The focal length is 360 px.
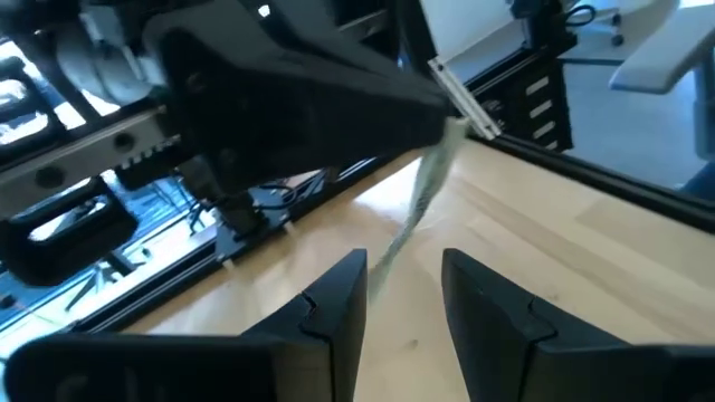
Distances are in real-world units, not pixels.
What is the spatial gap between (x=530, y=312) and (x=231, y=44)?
105 mm

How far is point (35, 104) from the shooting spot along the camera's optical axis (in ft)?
0.337

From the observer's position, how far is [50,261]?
0.350 feet

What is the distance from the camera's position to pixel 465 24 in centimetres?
315.6

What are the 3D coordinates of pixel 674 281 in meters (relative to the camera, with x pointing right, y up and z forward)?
(0.230, -0.057, 0.263)

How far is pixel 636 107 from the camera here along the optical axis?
157.9 cm

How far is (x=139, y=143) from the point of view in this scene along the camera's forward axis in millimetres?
114

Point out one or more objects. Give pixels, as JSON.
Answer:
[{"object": "sachet", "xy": [425, 195]}]

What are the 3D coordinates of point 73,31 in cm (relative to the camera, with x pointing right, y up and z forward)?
(-9.8, 5.9, 12.2)

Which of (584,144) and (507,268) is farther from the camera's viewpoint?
(584,144)

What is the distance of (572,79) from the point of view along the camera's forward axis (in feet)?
6.596

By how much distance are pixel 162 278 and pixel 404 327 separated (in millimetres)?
442

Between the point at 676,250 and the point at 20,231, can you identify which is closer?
the point at 20,231

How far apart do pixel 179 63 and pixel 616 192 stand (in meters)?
0.389

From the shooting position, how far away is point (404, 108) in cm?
9.6

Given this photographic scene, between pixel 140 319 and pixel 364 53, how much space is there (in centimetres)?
59.2

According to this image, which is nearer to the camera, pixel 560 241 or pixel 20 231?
pixel 20 231

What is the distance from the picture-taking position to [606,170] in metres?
0.373
